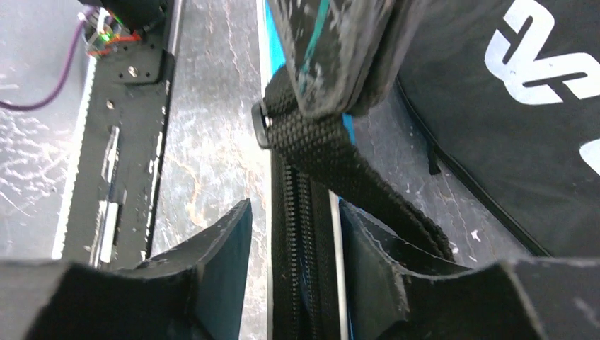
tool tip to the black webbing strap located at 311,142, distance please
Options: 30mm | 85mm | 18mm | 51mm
85mm

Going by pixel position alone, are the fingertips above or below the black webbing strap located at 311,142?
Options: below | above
below

